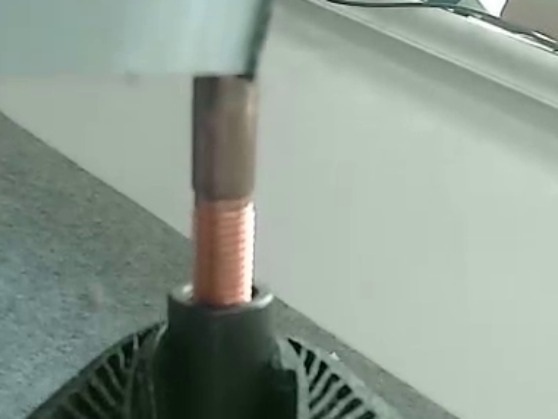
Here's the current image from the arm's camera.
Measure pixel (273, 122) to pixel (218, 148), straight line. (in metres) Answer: About 0.451 metres.
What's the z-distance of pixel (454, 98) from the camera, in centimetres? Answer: Maybe 46.8 centimetres.
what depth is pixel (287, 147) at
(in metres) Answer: Looks like 0.549 metres.
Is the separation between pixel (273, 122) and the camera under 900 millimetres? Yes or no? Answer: yes
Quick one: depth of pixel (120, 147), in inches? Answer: 25.7 inches or so.
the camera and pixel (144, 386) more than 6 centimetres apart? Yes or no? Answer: yes
